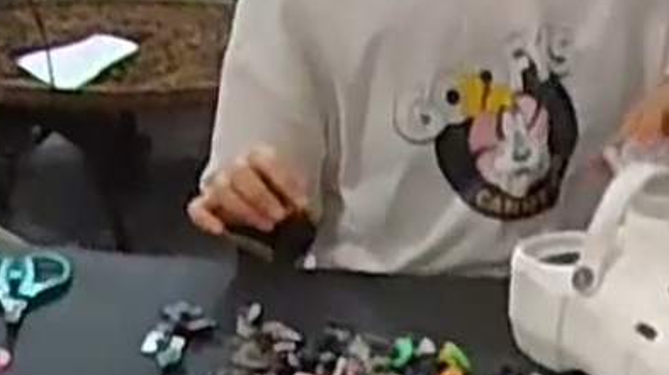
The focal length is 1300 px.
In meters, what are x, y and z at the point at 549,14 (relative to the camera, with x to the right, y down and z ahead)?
(0.195, -0.158, 1.195)

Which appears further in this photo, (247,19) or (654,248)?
(247,19)

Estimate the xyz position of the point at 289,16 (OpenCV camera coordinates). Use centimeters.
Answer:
(-4.2, -16.0, 120.9)

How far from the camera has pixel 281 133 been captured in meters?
1.25

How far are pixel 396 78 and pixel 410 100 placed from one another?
0.95 inches

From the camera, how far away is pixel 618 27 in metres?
1.22

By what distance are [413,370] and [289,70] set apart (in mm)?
435

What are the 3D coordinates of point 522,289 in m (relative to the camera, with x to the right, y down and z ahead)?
(0.132, 0.072, 0.924)

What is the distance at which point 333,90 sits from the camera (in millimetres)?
1224

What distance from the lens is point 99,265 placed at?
3.482 ft

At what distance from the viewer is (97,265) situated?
42.00 inches

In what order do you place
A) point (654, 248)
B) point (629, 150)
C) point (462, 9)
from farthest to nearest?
point (462, 9) > point (629, 150) > point (654, 248)

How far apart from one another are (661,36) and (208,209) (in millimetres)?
480

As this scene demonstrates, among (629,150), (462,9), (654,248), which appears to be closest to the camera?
(654,248)

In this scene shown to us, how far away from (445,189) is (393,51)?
13.7cm

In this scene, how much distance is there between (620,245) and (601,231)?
18 mm

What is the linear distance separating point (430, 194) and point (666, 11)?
27.9 centimetres

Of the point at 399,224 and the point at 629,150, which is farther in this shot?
the point at 399,224

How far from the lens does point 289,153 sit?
1.25m

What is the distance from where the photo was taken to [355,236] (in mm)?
1277

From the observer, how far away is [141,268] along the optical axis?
106.7cm

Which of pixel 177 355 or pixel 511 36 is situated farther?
pixel 511 36

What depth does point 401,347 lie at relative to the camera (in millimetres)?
908
